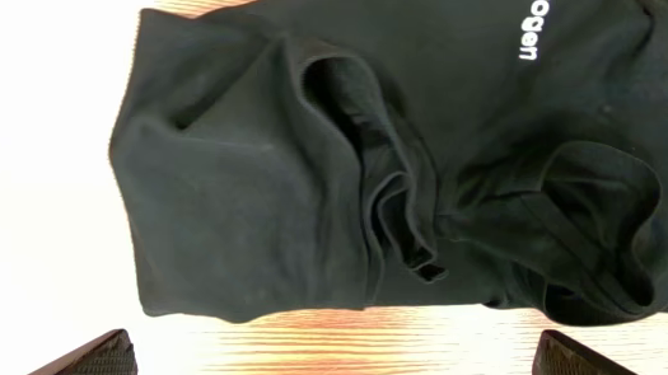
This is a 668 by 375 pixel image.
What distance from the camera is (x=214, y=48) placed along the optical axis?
0.757ft

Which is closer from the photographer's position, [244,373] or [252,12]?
[252,12]

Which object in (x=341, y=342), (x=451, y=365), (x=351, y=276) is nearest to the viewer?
(x=351, y=276)

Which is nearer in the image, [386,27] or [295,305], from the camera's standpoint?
[386,27]

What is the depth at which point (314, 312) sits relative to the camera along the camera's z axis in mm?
284

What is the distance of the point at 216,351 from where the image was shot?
27.9 centimetres

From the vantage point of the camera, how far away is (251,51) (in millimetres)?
236

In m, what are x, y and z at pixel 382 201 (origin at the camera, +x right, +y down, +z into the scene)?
(0.030, 0.009, 0.257)

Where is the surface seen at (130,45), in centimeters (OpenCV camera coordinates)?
(-10.5, -7.3, 21.5)

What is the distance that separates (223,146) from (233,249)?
0.066 meters

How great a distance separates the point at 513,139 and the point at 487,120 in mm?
22

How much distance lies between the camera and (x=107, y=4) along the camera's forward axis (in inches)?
8.17

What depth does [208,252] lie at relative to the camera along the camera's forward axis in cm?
25.7

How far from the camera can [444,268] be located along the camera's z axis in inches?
11.10

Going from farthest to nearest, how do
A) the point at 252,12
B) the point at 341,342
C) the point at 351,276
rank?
the point at 341,342 > the point at 351,276 > the point at 252,12

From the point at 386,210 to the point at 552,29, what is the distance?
0.489 feet

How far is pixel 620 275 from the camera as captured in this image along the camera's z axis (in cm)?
28.7

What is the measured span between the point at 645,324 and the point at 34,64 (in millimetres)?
492

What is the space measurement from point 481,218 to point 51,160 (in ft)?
0.848

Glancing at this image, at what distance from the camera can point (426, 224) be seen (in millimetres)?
267

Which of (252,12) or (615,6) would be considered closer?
(252,12)

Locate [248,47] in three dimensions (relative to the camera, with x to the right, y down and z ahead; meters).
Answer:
(-0.048, -0.078, 0.235)

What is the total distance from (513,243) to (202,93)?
22.0cm
